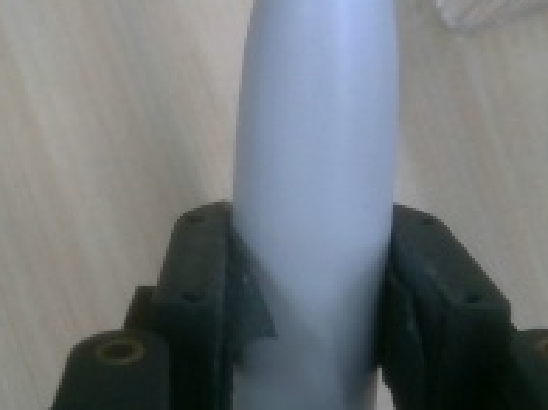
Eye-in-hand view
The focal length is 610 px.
Prompt: Range to the surface at (293,108), in cm?
Response: I'd say 8.5 centimetres.

Prompt: Which is farther away in this picture, the surface at (276,203) or the surface at (63,251)?
Response: The surface at (63,251) is the more distant one.

Prompt: Quick one: depth of the surface at (529,242), in cm?
Response: 18.3 centimetres from the camera.

Prompt: How far from the camera would you say the surface at (262,301) is, in cm?
Response: Around 8.9 centimetres.

Prompt: Please tell me whether the surface at (490,366) or the surface at (512,141) is farther from the camera.
Response: That's the surface at (512,141).

